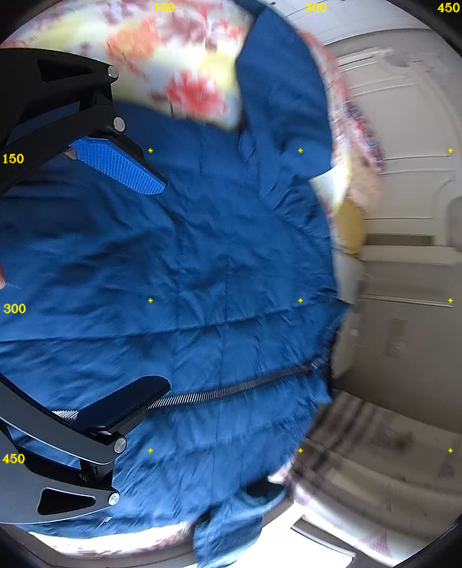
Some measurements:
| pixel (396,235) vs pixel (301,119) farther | Pixel (396,235). |
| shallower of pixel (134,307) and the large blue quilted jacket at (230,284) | Pixel (134,307). |
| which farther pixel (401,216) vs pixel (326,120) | Pixel (401,216). |
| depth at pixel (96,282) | 0.125 metres. |
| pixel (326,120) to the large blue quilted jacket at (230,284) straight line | 0.275 metres. |
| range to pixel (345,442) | 0.560 metres. |
